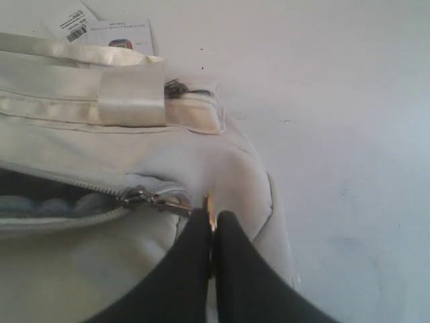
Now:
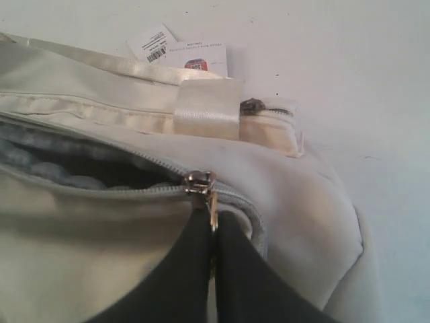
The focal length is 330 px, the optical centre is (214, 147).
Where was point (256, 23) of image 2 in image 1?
[177, 1]
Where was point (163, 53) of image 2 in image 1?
[84, 32]
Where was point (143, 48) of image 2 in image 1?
[61, 27]
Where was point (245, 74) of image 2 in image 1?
[170, 53]
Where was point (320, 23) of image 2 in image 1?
out of view
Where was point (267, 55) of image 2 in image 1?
[190, 34]
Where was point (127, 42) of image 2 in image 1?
[43, 21]
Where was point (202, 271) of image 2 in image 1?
on the gripper
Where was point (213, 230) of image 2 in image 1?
on the gripper
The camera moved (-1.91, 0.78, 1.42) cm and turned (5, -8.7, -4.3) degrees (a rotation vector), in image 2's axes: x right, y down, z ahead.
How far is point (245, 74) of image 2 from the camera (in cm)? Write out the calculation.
Same point in image 1: (170, 53)
Lens distortion: small
Without the rotation = (170, 53) rotated by (-5, 8.7, 4.3) degrees = (227, 83)
Shift in x = 227 - 245 = -18 px
Pixels from centre = 227 - 214 = 13 px
Depth = (focal length · move right - pixels from centre · move ahead) / shift = (330 · (-1.91) - 13 · 1.42) / (-18) = (-630.3 - 18.46) / (-18) = -648.76 / (-18) = 36.0 cm
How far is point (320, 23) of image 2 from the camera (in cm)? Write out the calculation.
Same point in image 1: out of view, so can't triangulate
Depth ≈ 36.4 cm
